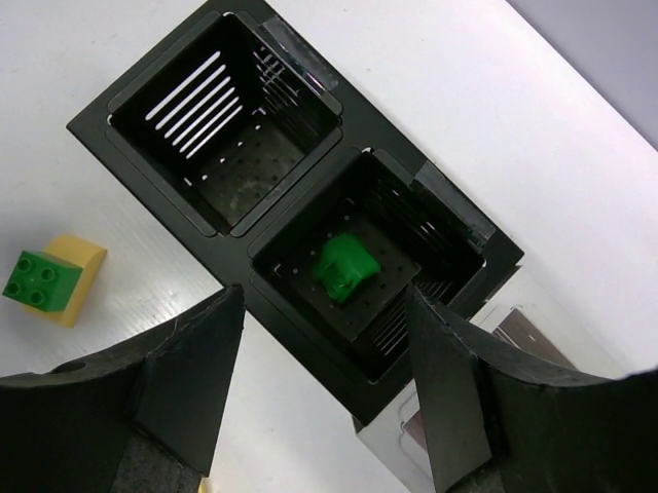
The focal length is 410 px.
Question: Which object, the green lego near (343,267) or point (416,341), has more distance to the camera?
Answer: The green lego near (343,267) is further away.

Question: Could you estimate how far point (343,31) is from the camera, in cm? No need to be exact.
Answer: 33 cm.

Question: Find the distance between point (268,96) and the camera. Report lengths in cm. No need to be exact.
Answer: Its depth is about 25 cm.

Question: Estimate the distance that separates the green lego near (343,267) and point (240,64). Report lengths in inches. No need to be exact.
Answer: I get 5 in.

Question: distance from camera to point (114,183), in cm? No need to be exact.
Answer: 31 cm, roughly.

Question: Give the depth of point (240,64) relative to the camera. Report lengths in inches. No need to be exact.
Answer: 9 in or so.

